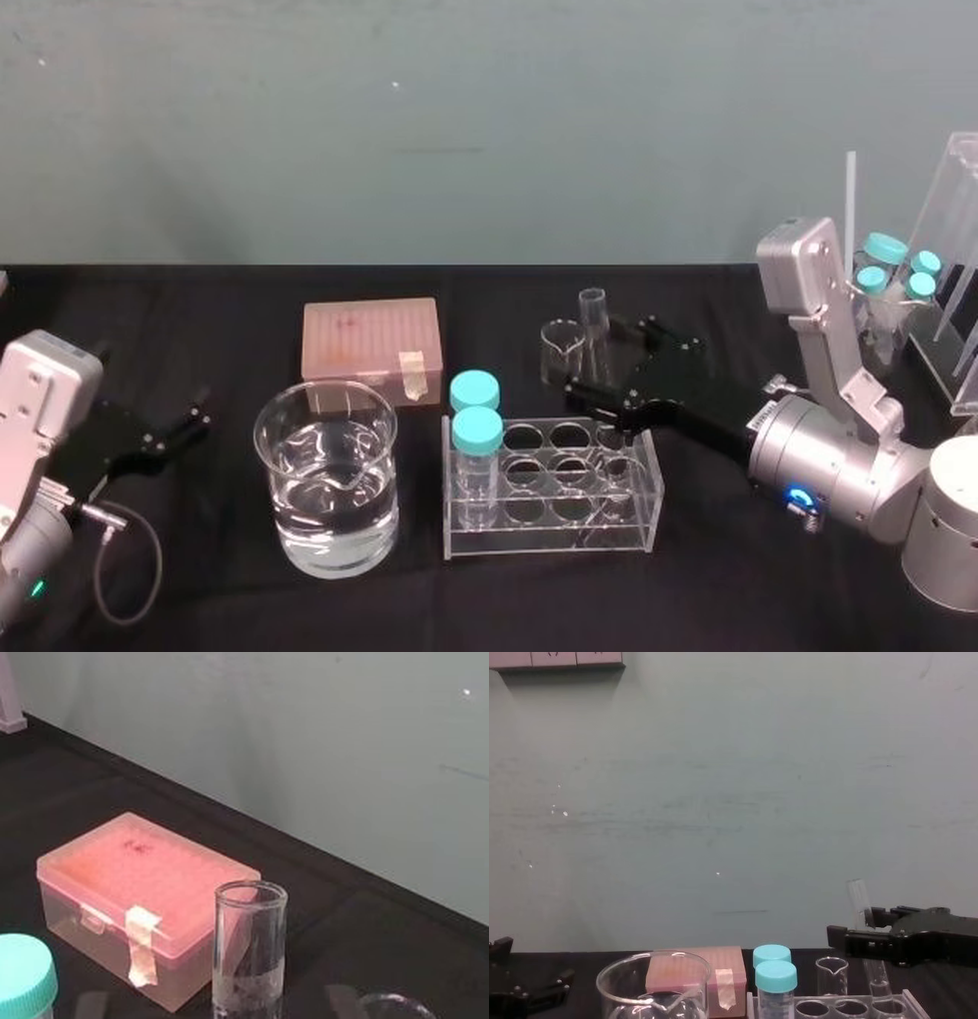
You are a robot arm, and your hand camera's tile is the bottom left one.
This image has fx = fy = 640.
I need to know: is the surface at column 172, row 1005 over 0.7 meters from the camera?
no
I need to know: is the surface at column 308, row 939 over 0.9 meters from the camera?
no
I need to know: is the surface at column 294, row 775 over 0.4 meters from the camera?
yes
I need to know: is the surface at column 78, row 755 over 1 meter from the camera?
no
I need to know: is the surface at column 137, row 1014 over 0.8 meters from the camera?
no
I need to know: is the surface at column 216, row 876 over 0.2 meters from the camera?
yes
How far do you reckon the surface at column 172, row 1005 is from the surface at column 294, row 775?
0.552 meters
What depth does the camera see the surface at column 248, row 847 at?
0.510 meters
